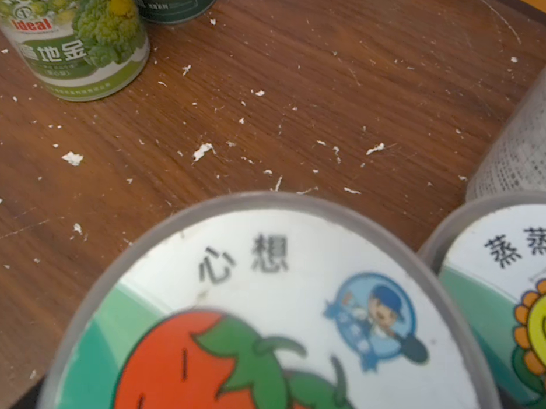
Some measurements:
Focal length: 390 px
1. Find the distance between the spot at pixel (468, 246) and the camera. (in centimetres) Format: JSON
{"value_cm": 13.0}
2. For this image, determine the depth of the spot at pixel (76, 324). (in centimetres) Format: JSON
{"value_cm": 6.7}
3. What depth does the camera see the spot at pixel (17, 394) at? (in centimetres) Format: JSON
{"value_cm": 19.1}
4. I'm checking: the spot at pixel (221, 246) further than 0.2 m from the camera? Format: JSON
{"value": false}
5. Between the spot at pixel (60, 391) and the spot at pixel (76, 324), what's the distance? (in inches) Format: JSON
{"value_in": 0.4}
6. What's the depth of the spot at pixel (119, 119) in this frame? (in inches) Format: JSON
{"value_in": 10.2}
